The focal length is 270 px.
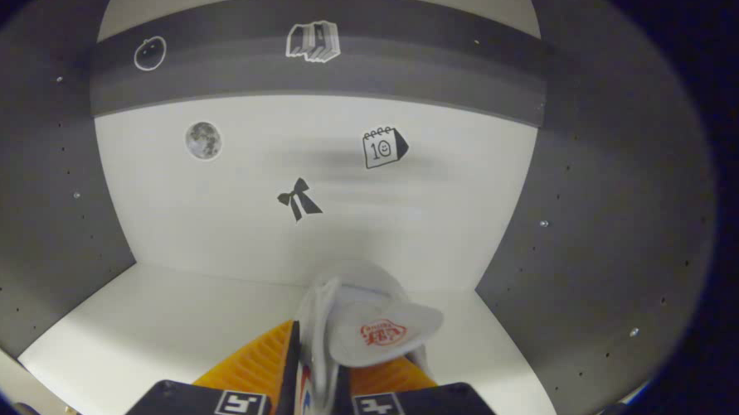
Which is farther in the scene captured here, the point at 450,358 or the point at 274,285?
the point at 274,285

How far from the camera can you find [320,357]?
10.7cm

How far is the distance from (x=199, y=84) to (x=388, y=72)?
0.172 metres

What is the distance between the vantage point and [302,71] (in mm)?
194

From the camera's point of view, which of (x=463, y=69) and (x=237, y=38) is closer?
(x=237, y=38)

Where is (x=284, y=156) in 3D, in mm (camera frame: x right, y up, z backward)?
(-77, 55, -231)

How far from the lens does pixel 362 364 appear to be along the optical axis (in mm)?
98

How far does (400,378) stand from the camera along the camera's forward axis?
3.45 inches

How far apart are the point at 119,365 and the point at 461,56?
1.449 feet

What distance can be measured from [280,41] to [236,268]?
0.966 feet

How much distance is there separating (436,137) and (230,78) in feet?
0.646

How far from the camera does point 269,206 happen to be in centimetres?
25.5

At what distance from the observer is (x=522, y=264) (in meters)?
0.252

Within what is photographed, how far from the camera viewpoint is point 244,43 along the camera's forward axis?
6.76 inches

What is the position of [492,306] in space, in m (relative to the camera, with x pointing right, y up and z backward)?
(0.163, -0.138, -0.292)

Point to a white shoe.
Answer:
(357, 321)

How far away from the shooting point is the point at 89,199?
0.178m
